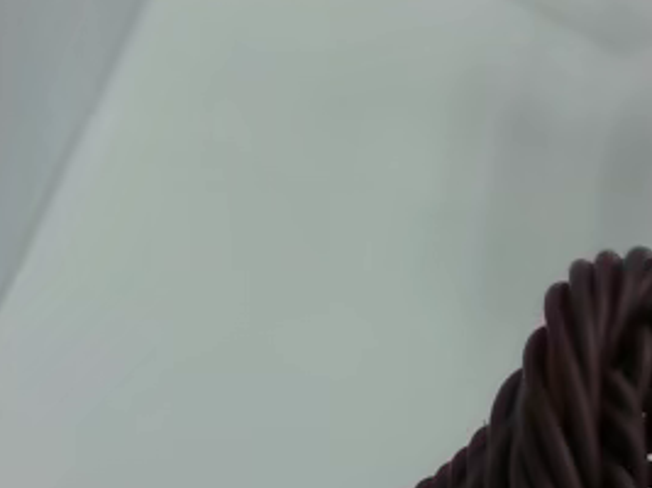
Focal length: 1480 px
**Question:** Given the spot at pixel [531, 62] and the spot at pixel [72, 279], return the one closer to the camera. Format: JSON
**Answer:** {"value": "spot at pixel [72, 279]"}

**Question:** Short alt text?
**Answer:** Dark woven edge against a pale surface

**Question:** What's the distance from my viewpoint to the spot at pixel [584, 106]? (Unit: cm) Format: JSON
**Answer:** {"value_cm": 63.9}

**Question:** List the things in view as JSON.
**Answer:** ["pale, smooth surface", "dark brown woven object, possibly a basket"]

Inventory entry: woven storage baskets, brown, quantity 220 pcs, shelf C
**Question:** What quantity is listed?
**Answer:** The listed quantity is 220 pcs.

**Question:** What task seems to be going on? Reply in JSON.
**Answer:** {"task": "unclear", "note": "the camera is near a dark woven object on a pale surface, with no clear action visible"}

